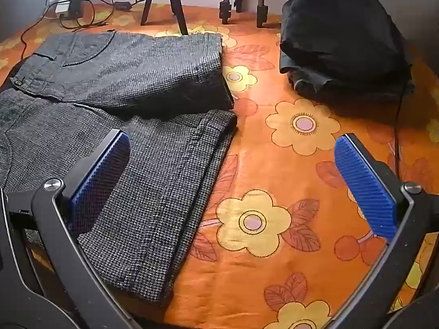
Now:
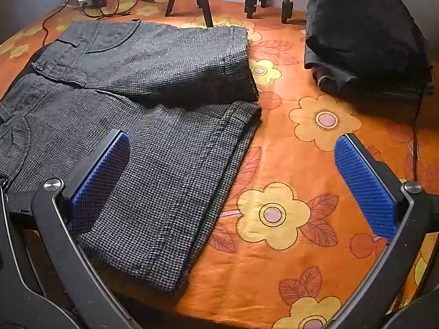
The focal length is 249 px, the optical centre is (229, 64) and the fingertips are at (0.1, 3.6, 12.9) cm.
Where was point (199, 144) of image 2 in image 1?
[176, 155]
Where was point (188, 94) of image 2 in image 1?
[163, 104]
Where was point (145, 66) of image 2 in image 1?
[120, 78]
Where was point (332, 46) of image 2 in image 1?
[308, 49]
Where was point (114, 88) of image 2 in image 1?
[90, 101]
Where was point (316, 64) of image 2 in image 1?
[292, 68]
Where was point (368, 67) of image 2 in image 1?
[345, 68]
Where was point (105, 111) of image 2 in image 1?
[82, 125]
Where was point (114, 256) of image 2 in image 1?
[99, 269]
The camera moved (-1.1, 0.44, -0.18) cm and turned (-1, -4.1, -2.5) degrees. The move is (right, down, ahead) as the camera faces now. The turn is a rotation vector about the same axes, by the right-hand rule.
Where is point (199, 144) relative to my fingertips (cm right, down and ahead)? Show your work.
In image 1: (176, 155)
Lens distortion: small
Corrected for the turn = (176, 155) rotated by (1, 4.1, 2.5) degrees = (191, 147)
Parallax in x = 191 - 199 = -8 px, too small to triangulate
Depth ≈ 26.5 cm
Right of the camera ≈ -3.3 cm
Down from the camera ≈ 8.9 cm
Offset = (right, down, depth) - fingertips = (-3.3, 8.9, 26.5) - (0.1, 3.6, 12.9) = (-3.4, 5.3, 13.6) cm
Between the fingers? no
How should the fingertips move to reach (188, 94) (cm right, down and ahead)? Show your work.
In image 1: (163, 104)
Lens distortion: small
Corrected for the turn = (163, 104) rotated by (1, 4.1, 2.5) degrees = (180, 96)
Parallax in x = 180 - 188 = -8 px, too small to triangulate
Depth ≈ 31.6 cm
Right of the camera = (x - centre x) · depth / focal length = (188 - 229) · 31.6 / 249 = -5.2 cm
Down from the camera = (y - centre y) · depth / focal length = (94 - 64) · 31.6 / 249 = 3.8 cm
Offset = (right, down, depth) - fingertips = (-5.2, 3.8, 31.6) - (0.1, 3.6, 12.9) = (-5.3, 0.2, 18.7) cm
Between the fingers? no
